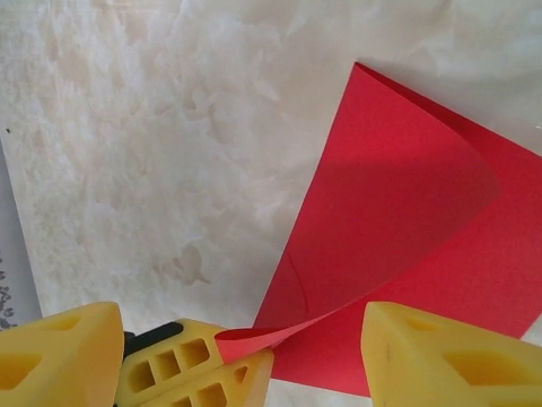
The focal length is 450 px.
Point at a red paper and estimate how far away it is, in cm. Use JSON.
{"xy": [429, 213], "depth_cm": 15.6}
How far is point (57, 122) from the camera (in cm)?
46.1
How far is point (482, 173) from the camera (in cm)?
14.0
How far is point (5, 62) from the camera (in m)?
0.588
